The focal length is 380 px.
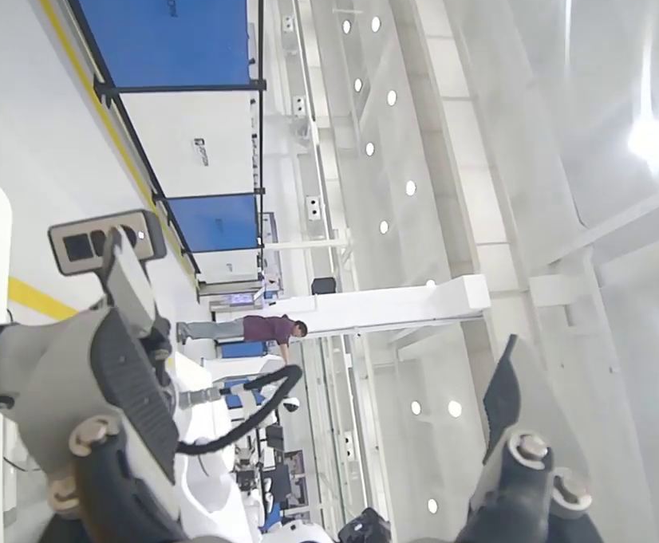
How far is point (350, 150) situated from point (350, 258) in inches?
76.18

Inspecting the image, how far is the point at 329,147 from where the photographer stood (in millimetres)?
6856

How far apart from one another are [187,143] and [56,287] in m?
1.684

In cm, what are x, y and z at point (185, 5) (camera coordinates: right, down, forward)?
(-79.0, -145.3, 217.3)

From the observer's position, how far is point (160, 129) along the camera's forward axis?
2954 millimetres

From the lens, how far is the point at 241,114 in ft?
9.579

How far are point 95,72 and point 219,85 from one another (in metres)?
0.832

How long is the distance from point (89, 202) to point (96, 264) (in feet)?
8.349

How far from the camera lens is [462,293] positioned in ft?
12.781

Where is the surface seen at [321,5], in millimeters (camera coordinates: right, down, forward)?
(-154, -4750, 7272)

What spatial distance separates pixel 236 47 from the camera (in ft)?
8.005

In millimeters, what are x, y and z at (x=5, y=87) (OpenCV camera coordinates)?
(-1364, -781, 1581)

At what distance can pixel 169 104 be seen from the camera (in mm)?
2761

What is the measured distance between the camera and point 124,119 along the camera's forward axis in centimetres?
284.8

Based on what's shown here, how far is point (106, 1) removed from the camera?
209.5 cm

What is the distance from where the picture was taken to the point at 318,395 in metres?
5.839

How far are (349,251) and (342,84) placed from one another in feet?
9.908

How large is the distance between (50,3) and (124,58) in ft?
1.438
